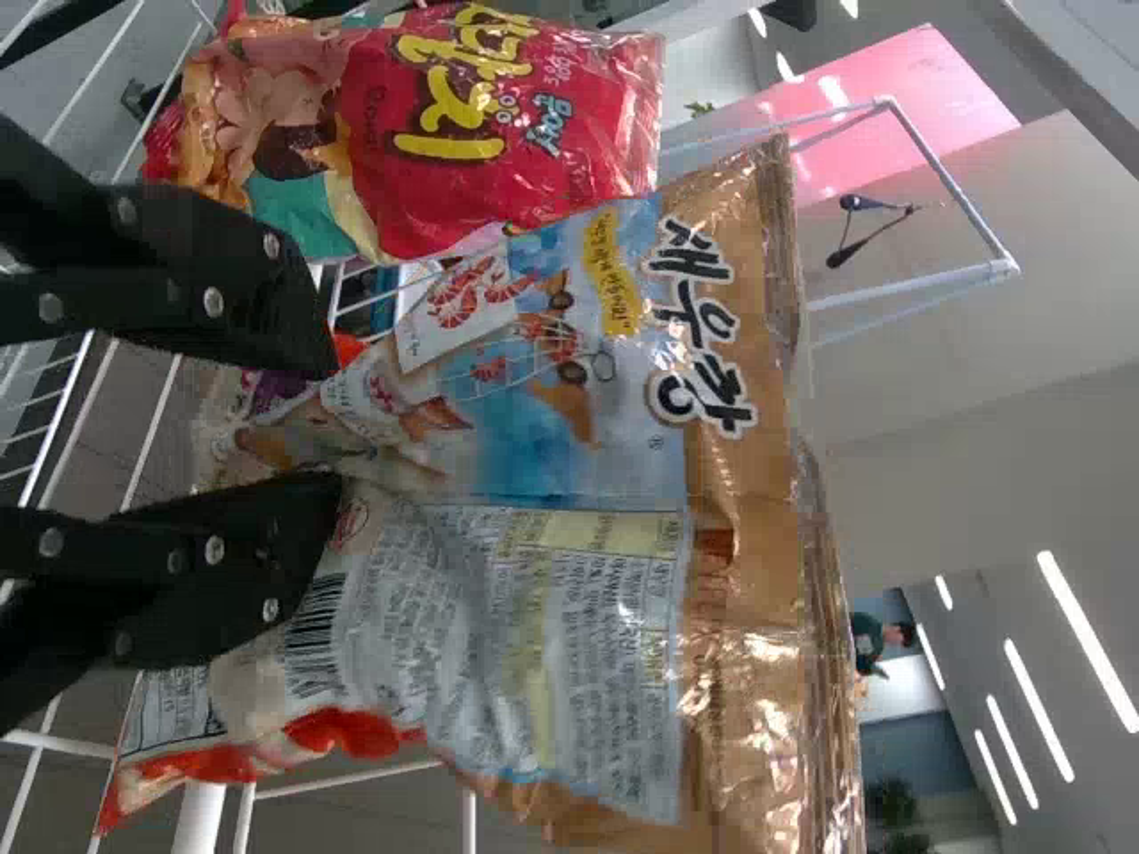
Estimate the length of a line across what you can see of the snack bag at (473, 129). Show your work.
Physical span ≈ 21.6 cm
Edge pixels: (148, 150), (656, 118)
Span in pixels = √((656 - 148)² + (150 - 118)²) = 509 px
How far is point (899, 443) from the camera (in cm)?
130.2
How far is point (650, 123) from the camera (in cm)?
31.2
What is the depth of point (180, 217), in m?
0.12
